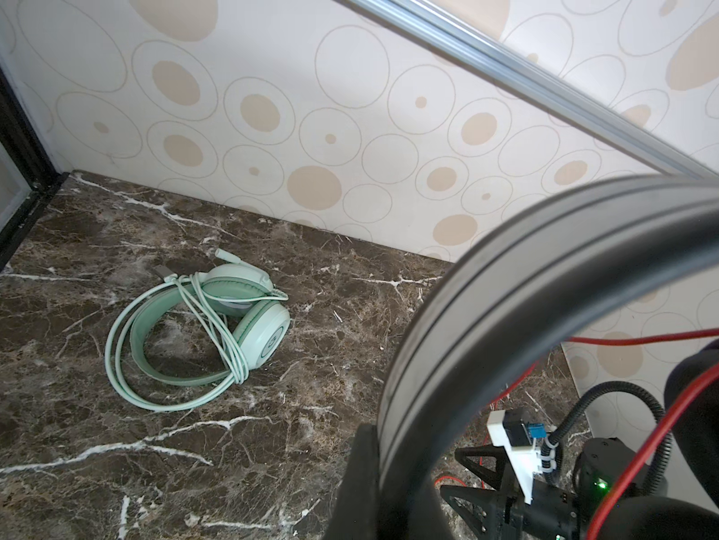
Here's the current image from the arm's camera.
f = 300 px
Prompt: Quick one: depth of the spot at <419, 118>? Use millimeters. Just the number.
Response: 482

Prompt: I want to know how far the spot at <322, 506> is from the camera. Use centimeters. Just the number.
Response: 6.1

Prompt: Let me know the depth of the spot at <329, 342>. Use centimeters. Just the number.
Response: 56.2

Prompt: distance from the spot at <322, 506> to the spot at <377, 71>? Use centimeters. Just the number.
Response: 47.8

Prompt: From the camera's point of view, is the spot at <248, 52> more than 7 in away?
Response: Yes

